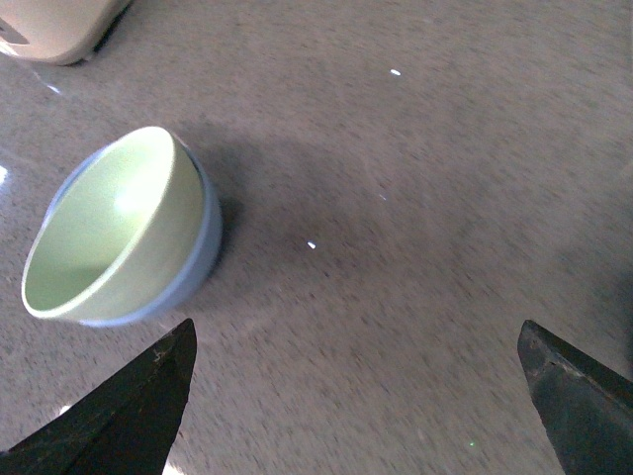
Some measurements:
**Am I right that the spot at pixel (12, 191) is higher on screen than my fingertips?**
yes

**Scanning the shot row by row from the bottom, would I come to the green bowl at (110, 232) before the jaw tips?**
no

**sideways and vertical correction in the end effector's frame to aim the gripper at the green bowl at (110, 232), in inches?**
6.6in to the left; 2.9in down

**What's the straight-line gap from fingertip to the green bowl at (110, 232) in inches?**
10.4in

